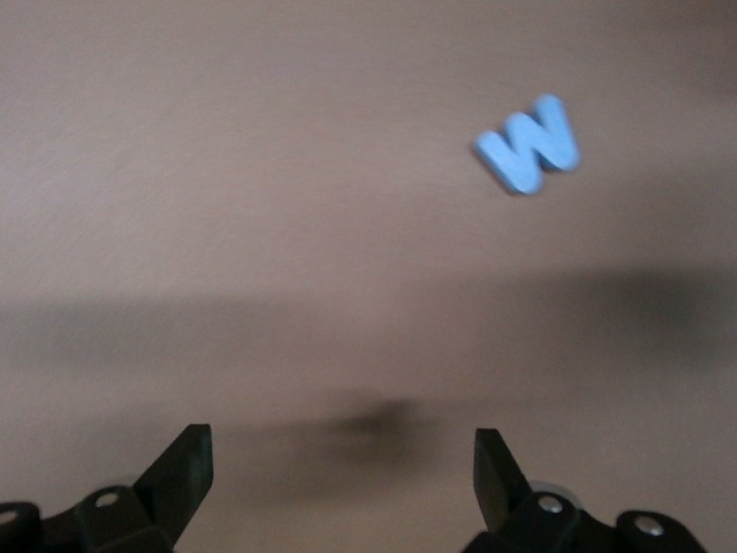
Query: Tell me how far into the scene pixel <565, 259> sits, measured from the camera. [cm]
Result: 20.4 centimeters from the camera.
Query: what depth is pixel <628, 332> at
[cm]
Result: The depth is 20.8 centimeters.
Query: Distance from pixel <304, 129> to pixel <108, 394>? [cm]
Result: ~15.0 centimeters
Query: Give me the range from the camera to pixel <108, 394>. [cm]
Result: Roughly 20.4 centimeters from the viewpoint.
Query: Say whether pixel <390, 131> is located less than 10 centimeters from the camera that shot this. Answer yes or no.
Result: No
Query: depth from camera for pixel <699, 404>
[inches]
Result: 8.4 inches or so.
